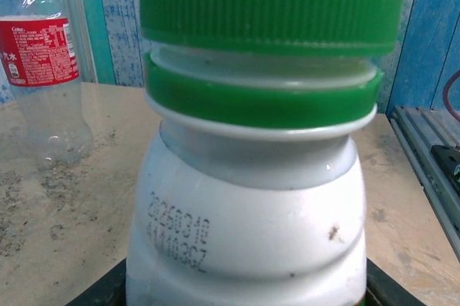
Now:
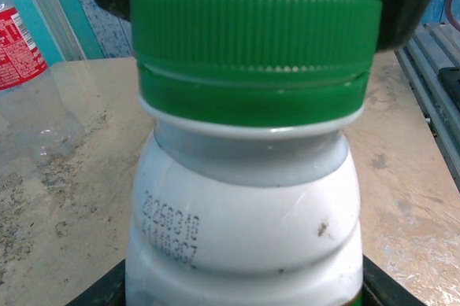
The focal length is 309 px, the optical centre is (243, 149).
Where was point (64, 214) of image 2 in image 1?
[62, 218]
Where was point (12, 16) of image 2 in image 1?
[63, 25]
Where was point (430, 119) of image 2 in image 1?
[424, 188]
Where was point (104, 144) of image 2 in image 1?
[110, 159]
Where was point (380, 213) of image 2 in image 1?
[382, 262]
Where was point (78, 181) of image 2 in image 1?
[80, 189]
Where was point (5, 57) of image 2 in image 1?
[46, 58]
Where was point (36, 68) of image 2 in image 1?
[70, 74]
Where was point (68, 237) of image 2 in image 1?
[64, 241]
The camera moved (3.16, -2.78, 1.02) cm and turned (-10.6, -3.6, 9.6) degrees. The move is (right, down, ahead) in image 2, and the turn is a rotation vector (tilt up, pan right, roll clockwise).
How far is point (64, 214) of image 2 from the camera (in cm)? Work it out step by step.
Same point in image 1: (62, 218)
Lens distortion: small
Without the rotation = (62, 218) rotated by (10.6, 3.6, -9.6) degrees = (101, 184)
Parallax in x = 101 - 64 = 37 px
Pixels from centre = 101 - 243 = -142 px
Depth = (focal length * move right - pixels from centre * move ahead) / parallax = (309 * 3.16 - (-142) * 1.02) / 37 = (976.44 - (-144.84)) / 37 = 1121.28 / 37 = 30.3 cm
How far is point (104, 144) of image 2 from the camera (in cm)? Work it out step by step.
Same point in image 1: (110, 159)
Lens distortion: small
Without the rotation = (110, 159) rotated by (10.6, 3.6, -9.6) degrees = (131, 122)
Parallax in x = 131 - 104 = 27 px
Pixels from centre = 131 - 243 = -112 px
Depth = (focal length * move right - pixels from centre * move ahead) / parallax = (309 * 3.16 - (-112) * 1.02) / 27 = (976.44 - (-114.24)) / 27 = 1090.68 / 27 = 40.4 cm
